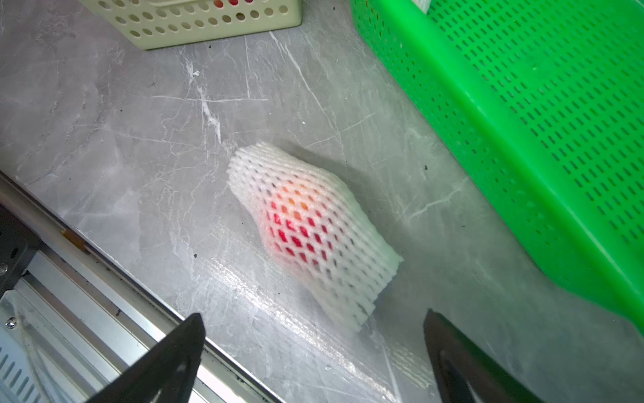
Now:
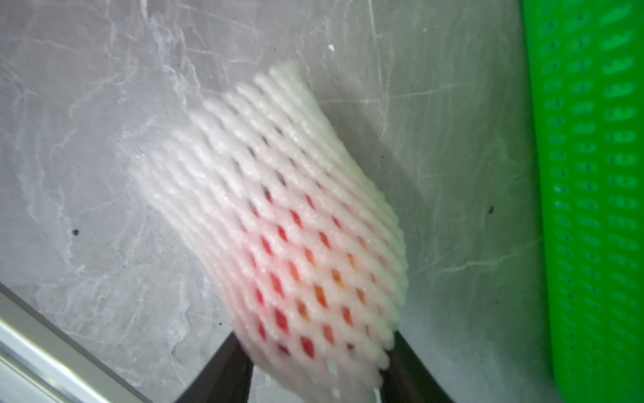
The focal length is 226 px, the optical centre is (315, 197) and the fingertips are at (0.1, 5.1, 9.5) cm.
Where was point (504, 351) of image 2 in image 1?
[492, 263]
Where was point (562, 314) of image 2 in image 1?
[512, 209]
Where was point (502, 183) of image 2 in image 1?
[425, 150]
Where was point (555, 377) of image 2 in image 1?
[540, 268]
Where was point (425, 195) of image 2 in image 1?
[380, 174]
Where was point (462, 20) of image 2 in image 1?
[363, 86]
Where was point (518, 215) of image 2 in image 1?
[446, 165]
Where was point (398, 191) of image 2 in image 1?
[362, 177]
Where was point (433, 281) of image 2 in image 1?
[408, 224]
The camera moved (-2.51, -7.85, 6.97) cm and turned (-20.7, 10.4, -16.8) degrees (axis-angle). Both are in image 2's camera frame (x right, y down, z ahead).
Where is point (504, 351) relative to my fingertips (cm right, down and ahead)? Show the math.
Same point in image 1: (492, 263)
Lens distortion: small
Corrected for the turn = (492, 263) rotated by (20.7, -10.4, 16.8) degrees = (414, 213)
Shift in y = 213 - 351 = -138 px
Pixels from centre = 213 - 197 = 16 px
Depth = (focal length * move down - pixels from centre * move ahead) / shift = (226 * (-7.85) - 16 * 6.97) / (-138) = (-1774.1 - 111.52) / (-138) = -1885.62 / (-138) = 13.7 cm
Right of the camera: about 11.6 cm
Down from the camera: about 8.8 cm
Offset = (right, down, depth) - fingertips = (11.6, 8.8, 13.7) - (0.1, 5.1, 9.5) = (11.5, 3.7, 4.2) cm
Between the fingers? no
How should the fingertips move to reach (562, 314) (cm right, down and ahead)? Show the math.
Same point in image 1: (512, 209)
Lens distortion: small
Corrected for the turn = (512, 209) rotated by (20.7, -10.4, 16.8) degrees = (451, 175)
Shift in y = 175 - 314 = -139 px
Pixels from centre = 175 - 197 = -22 px
Depth = (focal length * move down - pixels from centre * move ahead) / shift = (226 * (-7.85) - (-22) * 6.97) / (-139) = (-1774.1 - (-153.34)) / (-139) = -1620.76 / (-139) = 11.7 cm
Right of the camera: about 12.9 cm
Down from the camera: about 5.7 cm
Offset = (right, down, depth) - fingertips = (12.9, 5.7, 11.7) - (0.1, 5.1, 9.5) = (12.8, 0.6, 2.2) cm
Between the fingers? no
